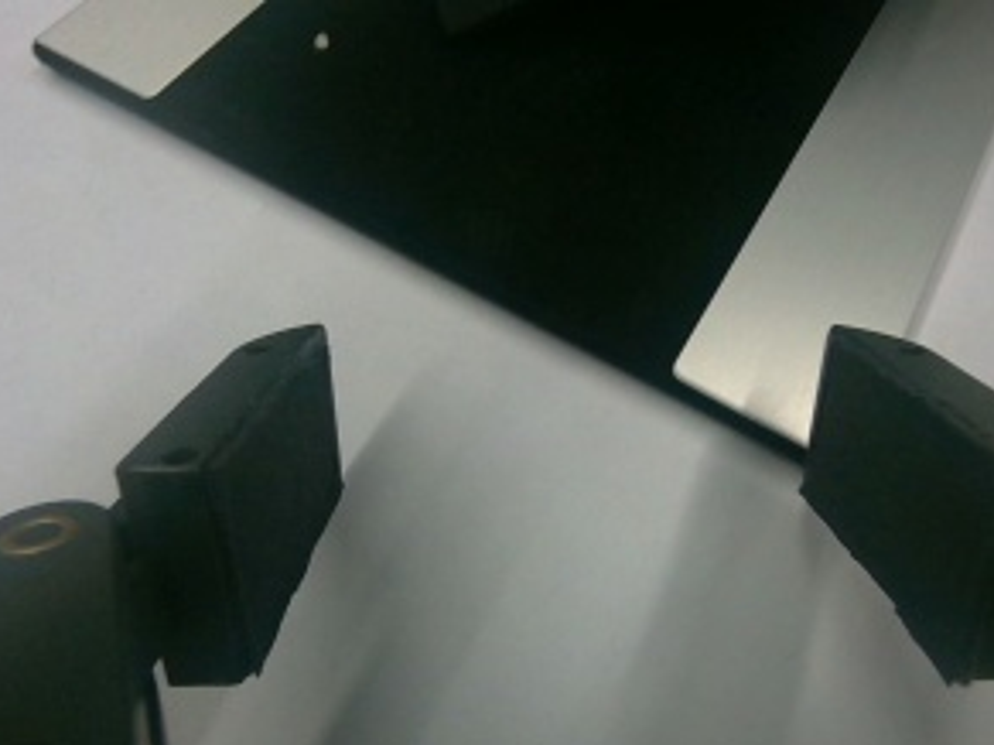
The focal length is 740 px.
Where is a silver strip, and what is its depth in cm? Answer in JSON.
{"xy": [838, 261], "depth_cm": 12.8}
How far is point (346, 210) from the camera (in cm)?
12.5
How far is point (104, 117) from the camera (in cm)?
13.4
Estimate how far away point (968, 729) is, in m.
0.10
